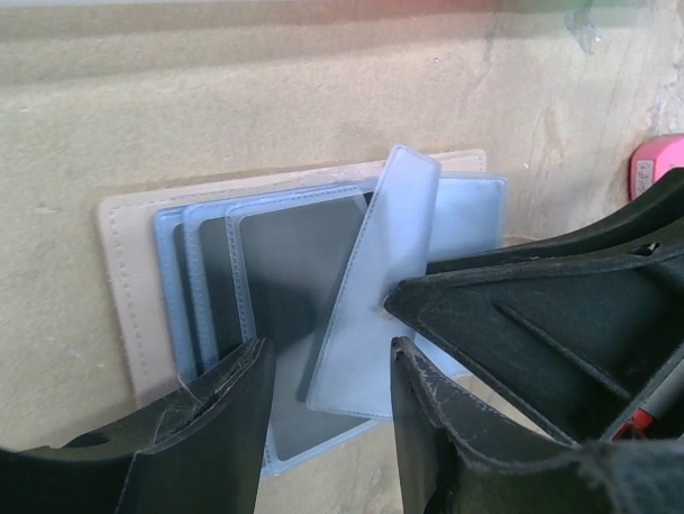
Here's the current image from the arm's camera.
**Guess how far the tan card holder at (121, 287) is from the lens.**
I'd estimate 13.6 cm.

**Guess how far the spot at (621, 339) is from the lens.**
I'd estimate 14.6 cm.

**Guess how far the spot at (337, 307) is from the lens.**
I'd estimate 17.2 cm.

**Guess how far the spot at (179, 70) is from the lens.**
I'd estimate 13.9 cm.

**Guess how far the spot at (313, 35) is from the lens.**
I'd estimate 16.2 cm.

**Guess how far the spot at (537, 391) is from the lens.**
I'd estimate 15.4 cm.

